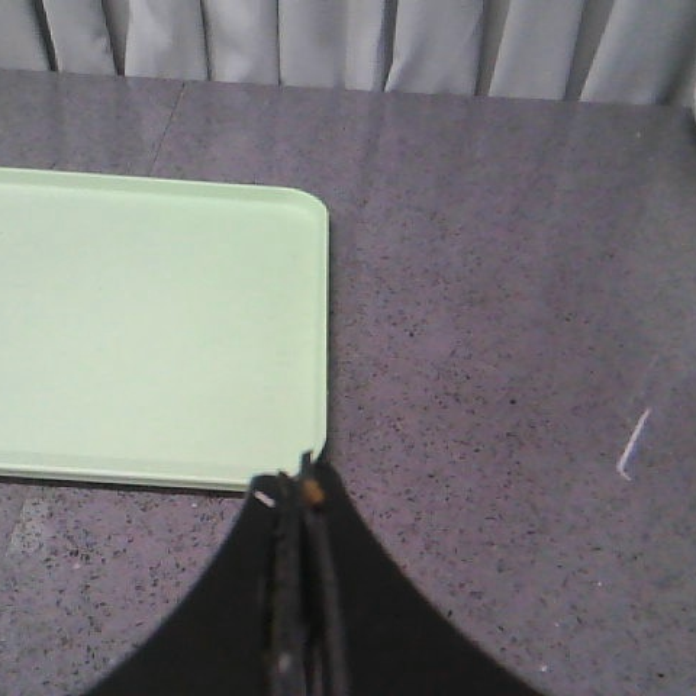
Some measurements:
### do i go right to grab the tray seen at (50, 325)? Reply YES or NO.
NO.

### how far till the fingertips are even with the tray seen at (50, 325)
11.0 in.

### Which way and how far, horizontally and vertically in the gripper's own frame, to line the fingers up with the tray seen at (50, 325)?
Left by 5.4 in, down by 2.7 in.

